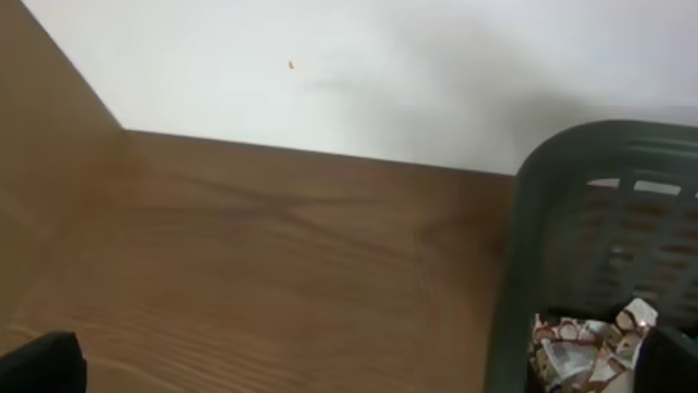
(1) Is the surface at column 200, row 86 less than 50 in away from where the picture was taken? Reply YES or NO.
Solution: YES
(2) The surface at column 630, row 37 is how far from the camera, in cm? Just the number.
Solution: 45.6
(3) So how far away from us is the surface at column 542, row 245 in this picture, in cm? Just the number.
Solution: 31.7
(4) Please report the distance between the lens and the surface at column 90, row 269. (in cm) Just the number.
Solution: 67.3
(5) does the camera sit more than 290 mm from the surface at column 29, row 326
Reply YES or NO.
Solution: YES
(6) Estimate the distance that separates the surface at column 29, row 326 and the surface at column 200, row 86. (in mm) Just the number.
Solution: 396
